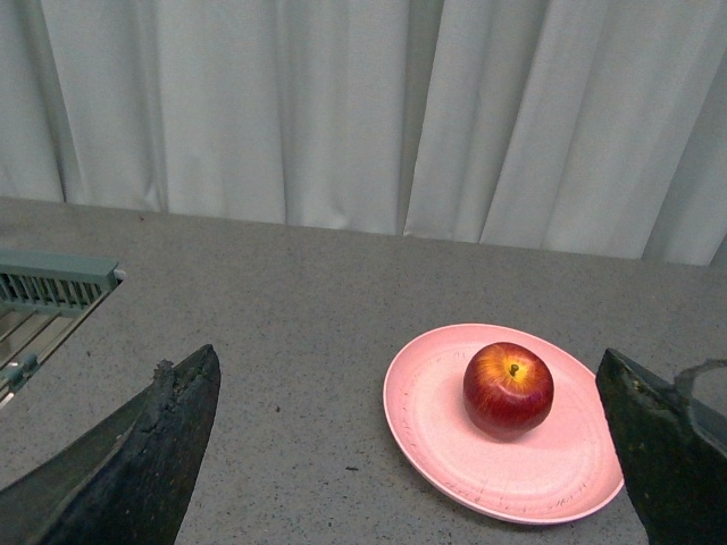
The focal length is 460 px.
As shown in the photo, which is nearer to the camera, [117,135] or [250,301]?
[250,301]

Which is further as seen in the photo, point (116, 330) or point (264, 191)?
point (264, 191)

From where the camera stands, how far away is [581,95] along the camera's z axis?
59.8cm

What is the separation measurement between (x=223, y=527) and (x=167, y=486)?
0.313 metres

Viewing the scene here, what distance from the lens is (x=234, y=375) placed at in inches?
18.64

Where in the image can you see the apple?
(508, 390)

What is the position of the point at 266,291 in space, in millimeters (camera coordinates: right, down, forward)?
(-129, 16, 605)

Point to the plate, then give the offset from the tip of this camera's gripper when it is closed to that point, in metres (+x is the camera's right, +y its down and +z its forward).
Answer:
(433, 437), offset (0.054, 0.126, 0.311)

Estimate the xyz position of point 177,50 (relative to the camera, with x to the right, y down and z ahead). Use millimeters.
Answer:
(-260, -322, 631)

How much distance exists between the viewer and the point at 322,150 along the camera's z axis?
2.290ft

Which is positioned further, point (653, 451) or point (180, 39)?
point (180, 39)

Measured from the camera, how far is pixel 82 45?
0.636 metres

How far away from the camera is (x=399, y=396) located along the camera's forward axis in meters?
0.442

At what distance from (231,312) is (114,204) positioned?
39.1 cm

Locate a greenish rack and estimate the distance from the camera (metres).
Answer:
(46, 288), 0.651 metres

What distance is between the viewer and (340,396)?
456mm

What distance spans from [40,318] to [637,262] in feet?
3.012

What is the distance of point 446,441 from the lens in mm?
412

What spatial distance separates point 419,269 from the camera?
0.668 metres

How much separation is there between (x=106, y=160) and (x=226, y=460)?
0.581 metres
